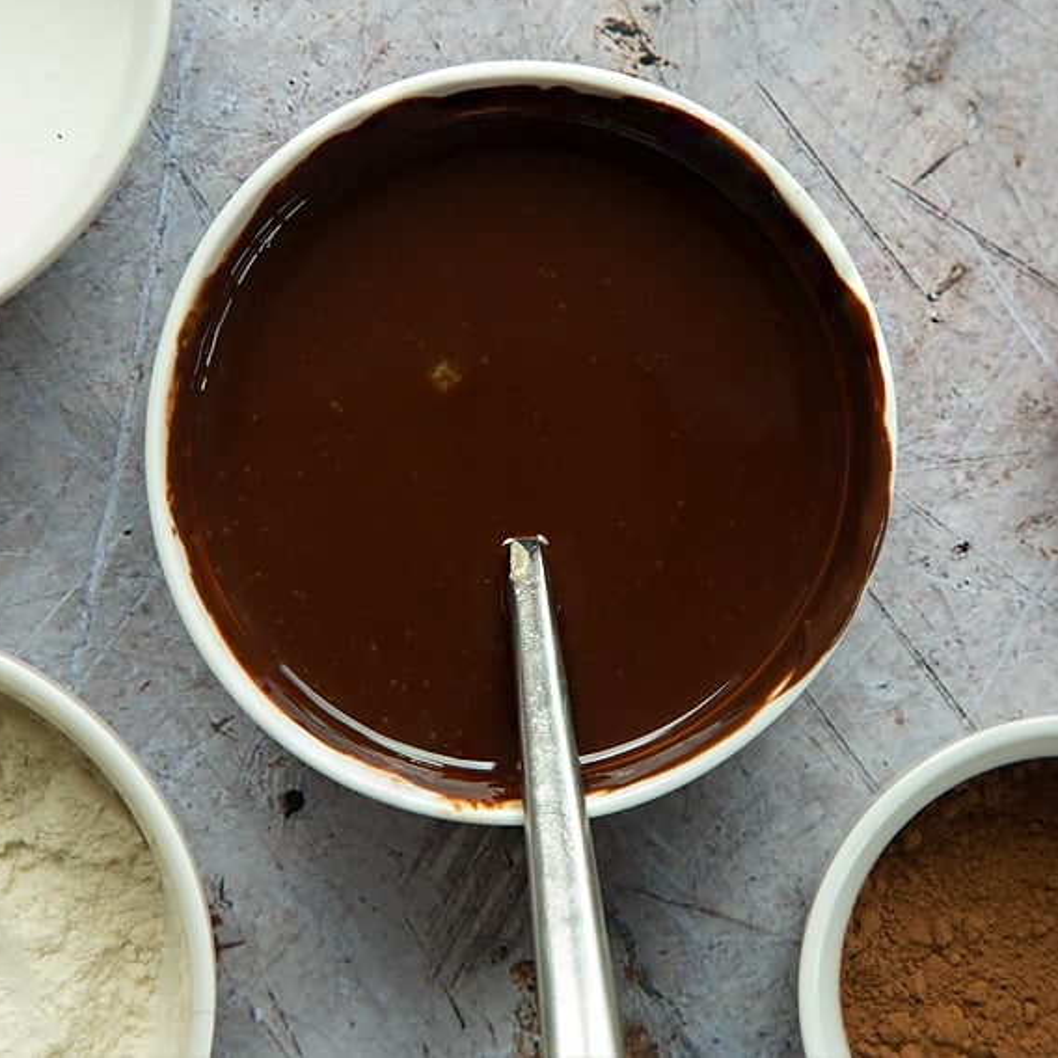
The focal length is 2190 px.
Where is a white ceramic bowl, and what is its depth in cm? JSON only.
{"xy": [162, 425], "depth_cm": 31.0}
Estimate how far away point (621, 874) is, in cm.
33.9
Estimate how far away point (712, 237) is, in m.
0.325
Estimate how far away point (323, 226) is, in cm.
32.3
